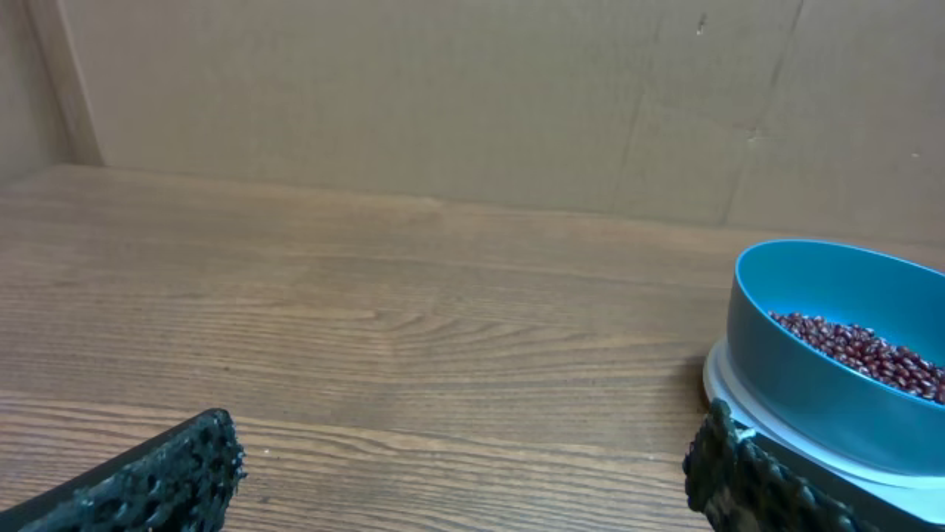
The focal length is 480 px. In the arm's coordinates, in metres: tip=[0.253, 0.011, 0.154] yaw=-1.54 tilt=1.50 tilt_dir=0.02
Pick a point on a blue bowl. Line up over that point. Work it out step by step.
Blue bowl: at (845, 282)
Spot straight below the gripper: below the image
Gap right in the image ≈ 0.279 m
Gap up in the image ≈ 0.228 m
Image right, in the arm's axes = (cos(yaw), sin(yaw)) = (cos(-1.54), sin(-1.54)) = (0.031, -1.000)
Image up, in the arm's axes = (-sin(yaw), cos(yaw)) = (1.000, 0.031)
Move = gap right * image right + gap up * image up = 0.279 * (0.031, -1.000) + 0.228 * (1.000, 0.031) = (0.237, -0.272) m
New position = tip + move = (0.253, 0.011) + (0.237, -0.272) = (0.490, -0.261) m
Distance to move = sqrt(0.237^2 + (-0.272)^2) = 0.361 m
Lined up already (within 0.02 m)? 0.361 >= 0.02, so no
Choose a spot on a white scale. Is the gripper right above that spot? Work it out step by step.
White scale: at (913, 494)
Spot straight below the gripper: below the image
Gap right in the image ≈ 0.244 m
Gap up in the image ≈ 0.091 m
Image right, in the arm's axes = (cos(yaw), sin(yaw)) = (cos(-1.54), sin(-1.54)) = (0.031, -1.000)
Image up, in the arm's axes = (-sin(yaw), cos(yaw)) = (1.000, 0.031)
Move = gap right * image right + gap up * image up = 0.244 * (0.031, -1.000) + 0.091 * (1.000, 0.031) = (0.099, -0.241) m
New position = tip + move = (0.253, 0.011) + (0.099, -0.241) = (0.352, -0.230) m
Distance to move = sqrt(0.099^2 + (-0.241)^2) = 0.261 m
Lined up (within 0.02 m)? 0.261 >= 0.02, so no
